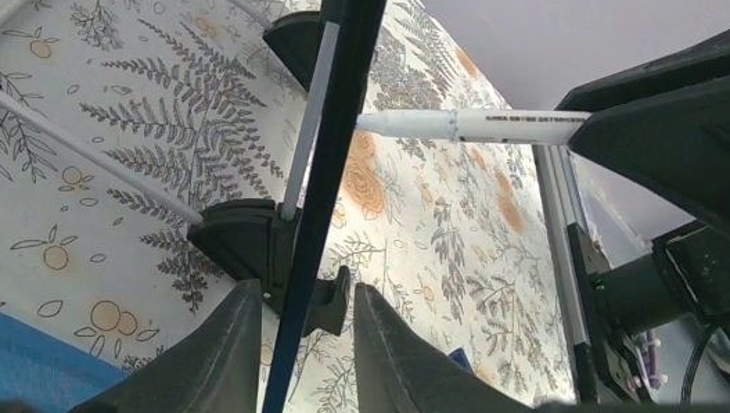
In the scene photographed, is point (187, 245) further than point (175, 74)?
No

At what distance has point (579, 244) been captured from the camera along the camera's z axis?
639 millimetres

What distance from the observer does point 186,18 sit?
1.034ft

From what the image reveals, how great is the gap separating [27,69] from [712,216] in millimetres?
247

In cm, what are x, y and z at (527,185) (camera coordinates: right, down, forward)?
(17.0, -2.2, 64.5)

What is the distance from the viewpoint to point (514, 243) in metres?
0.53

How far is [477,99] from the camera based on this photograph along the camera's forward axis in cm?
66.7

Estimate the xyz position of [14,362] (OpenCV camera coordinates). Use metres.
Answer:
(-0.091, 0.041, 0.147)

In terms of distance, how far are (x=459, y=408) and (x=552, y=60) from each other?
0.75 metres

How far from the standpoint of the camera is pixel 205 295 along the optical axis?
8.98 inches

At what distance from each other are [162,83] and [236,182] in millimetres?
57

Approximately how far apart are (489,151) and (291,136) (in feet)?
1.04

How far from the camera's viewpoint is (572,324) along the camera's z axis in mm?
523

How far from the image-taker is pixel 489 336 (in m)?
0.40

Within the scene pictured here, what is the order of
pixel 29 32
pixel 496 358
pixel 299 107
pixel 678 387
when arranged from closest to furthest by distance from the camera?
1. pixel 29 32
2. pixel 299 107
3. pixel 496 358
4. pixel 678 387

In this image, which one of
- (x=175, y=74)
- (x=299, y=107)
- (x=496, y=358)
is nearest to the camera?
(x=175, y=74)

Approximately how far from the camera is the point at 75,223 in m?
0.20

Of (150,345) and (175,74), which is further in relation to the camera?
(175,74)

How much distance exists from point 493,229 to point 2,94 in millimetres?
390

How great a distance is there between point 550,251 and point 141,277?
0.46 meters

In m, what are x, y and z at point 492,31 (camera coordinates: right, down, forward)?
(0.155, -0.215, 0.748)

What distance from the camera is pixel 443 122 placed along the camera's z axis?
191 mm

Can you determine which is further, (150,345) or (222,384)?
(150,345)
